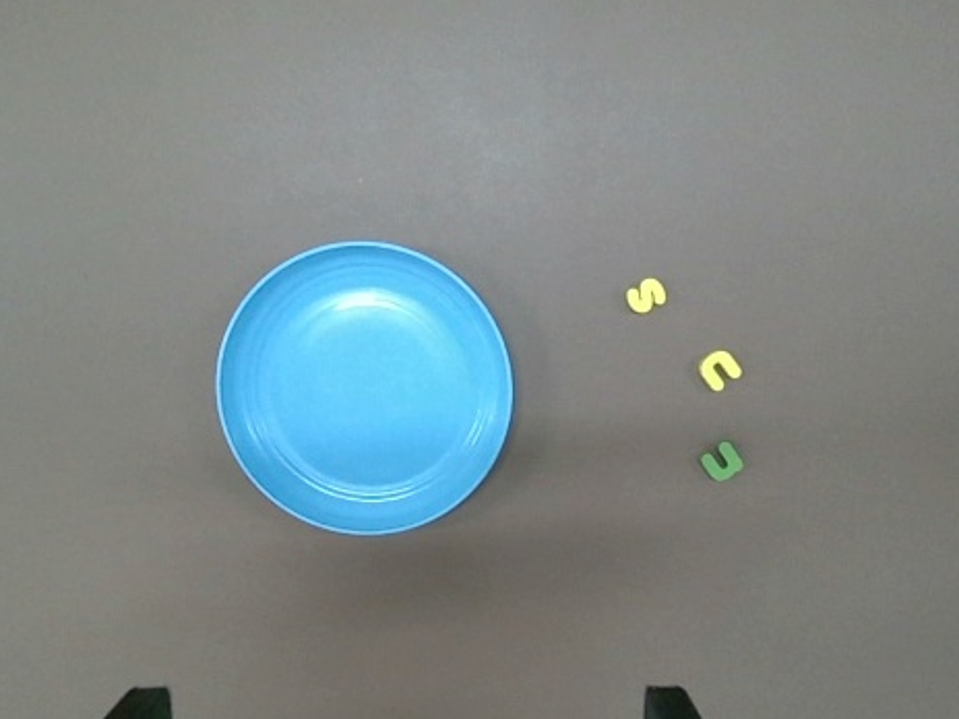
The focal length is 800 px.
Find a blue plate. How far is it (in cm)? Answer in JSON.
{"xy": [364, 383], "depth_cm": 55.2}
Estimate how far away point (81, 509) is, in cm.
57.5
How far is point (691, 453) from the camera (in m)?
0.56
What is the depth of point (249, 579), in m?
0.58
